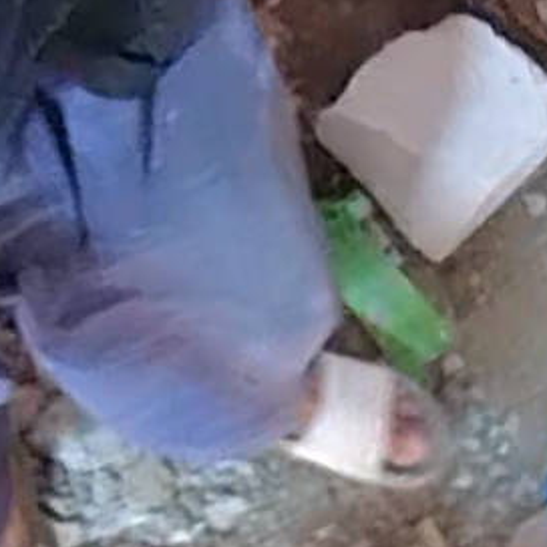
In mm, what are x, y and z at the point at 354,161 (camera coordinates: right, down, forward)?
(86, -118, 1324)

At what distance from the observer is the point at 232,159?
66.7 cm

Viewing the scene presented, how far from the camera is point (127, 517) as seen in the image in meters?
1.25

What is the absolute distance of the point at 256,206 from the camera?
702 mm

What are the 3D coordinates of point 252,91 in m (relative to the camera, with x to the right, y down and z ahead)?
(-0.011, -0.096, 0.661)

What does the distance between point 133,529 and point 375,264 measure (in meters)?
0.36

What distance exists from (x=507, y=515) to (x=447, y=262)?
0.957ft

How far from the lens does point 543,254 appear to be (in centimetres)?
140.3

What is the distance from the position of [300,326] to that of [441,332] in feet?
1.77

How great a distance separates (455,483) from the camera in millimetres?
1287

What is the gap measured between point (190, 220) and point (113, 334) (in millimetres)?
92

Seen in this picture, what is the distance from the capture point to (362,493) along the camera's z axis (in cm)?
127.0

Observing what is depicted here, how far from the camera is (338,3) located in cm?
152.7

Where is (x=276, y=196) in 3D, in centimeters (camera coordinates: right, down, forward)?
(0.2, -4.4, 71.1)

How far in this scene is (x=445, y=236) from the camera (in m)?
1.34

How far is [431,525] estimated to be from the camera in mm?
1261

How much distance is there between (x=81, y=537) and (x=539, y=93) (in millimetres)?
664
